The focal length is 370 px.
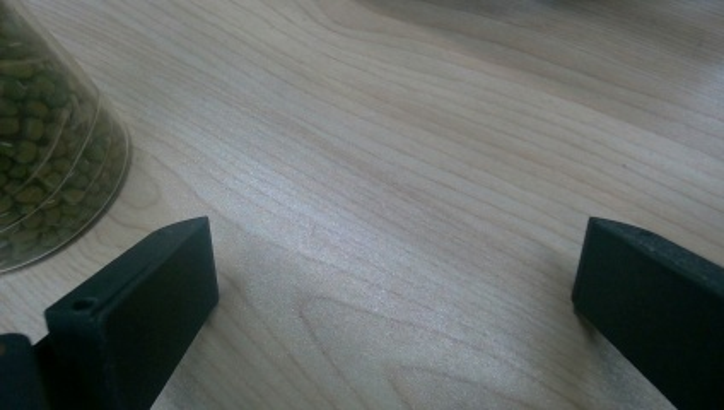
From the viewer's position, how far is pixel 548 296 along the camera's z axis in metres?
0.08

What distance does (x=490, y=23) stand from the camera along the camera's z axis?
0.13 meters

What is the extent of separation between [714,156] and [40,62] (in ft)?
0.54

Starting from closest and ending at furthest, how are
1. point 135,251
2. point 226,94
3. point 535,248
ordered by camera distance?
1. point 135,251
2. point 535,248
3. point 226,94

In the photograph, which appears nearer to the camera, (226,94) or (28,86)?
(28,86)

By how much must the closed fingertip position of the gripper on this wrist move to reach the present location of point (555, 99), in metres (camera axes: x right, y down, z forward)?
(0.050, -0.038, 0.000)

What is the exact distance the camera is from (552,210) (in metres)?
0.10

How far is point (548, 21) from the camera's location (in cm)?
13.0

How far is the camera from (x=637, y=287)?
0.204 feet

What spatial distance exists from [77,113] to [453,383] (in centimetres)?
9.7

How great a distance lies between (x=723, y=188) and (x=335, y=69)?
11.3 centimetres

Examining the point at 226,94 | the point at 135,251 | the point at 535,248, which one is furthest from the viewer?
the point at 226,94

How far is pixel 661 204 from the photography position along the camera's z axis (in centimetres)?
9.6

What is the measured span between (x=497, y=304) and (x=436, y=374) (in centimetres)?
2.1

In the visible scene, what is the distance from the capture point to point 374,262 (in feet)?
0.29

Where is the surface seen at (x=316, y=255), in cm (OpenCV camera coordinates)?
(-1.1, 1.2, 8.8)

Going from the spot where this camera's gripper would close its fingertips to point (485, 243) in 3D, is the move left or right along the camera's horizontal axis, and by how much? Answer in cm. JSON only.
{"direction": "right", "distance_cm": 2.1}

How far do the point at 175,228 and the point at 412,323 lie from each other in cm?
5.2

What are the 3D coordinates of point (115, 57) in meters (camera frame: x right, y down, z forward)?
(-0.080, -0.048, 0.120)

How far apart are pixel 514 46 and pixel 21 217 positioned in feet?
0.46

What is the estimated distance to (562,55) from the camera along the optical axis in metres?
0.12

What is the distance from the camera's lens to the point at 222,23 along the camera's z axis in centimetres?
12.9

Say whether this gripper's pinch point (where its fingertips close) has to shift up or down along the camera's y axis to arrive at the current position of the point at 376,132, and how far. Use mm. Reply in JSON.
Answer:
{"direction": "up", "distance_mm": 27}

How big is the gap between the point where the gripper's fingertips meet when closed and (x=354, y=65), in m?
0.05

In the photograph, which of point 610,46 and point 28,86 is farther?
point 610,46

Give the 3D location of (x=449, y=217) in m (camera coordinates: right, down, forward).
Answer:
(0.022, 0.003, 0.093)

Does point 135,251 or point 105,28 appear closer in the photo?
point 135,251
